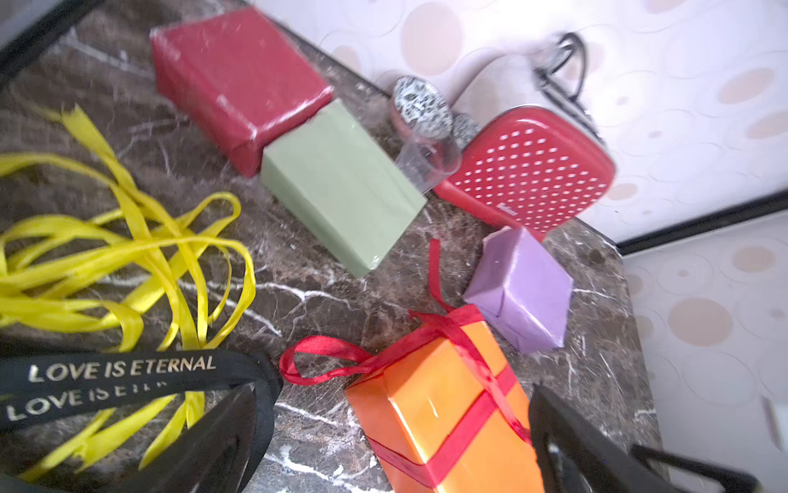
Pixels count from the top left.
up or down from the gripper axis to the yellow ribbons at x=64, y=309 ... down
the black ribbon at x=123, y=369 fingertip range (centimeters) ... 26.0
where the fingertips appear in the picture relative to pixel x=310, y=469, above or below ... above
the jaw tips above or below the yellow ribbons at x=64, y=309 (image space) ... below
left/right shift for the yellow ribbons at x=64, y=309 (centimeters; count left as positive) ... +25.9
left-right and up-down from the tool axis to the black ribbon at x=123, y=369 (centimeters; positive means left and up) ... +22.0, -9.9
